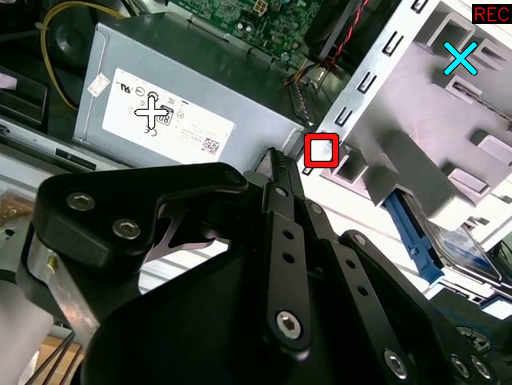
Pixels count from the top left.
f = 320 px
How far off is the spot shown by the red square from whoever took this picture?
The range from the camera to the spot shown by the red square is 195 millimetres.
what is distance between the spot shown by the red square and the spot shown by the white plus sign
The direct distance between the spot shown by the red square and the spot shown by the white plus sign works out to 109 millimetres.
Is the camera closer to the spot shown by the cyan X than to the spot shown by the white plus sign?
no
